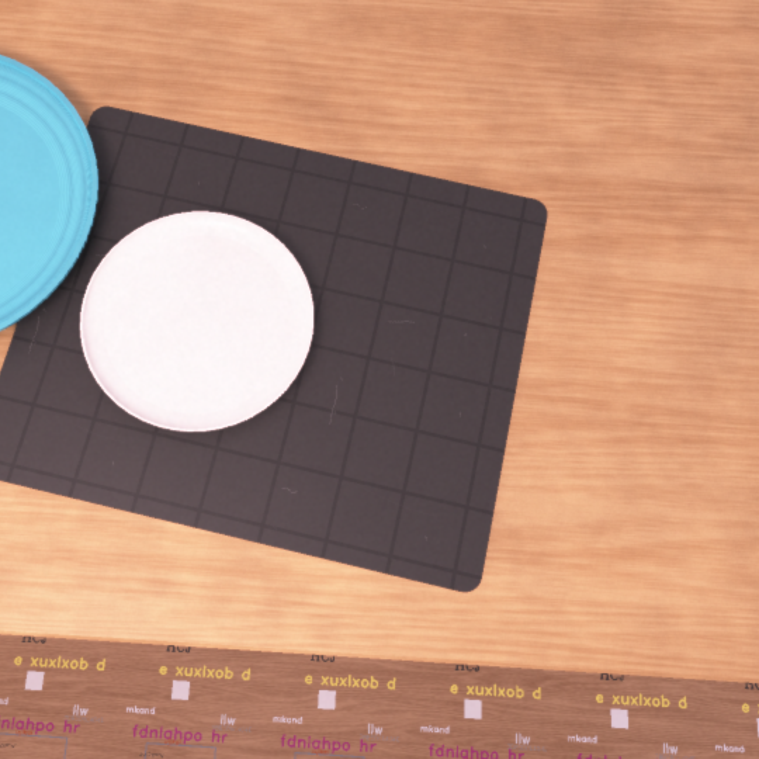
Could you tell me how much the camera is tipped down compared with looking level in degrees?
~74°

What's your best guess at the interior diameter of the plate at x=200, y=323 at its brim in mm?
~132 mm

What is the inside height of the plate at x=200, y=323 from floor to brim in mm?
~8 mm

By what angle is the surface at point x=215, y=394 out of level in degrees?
~0°

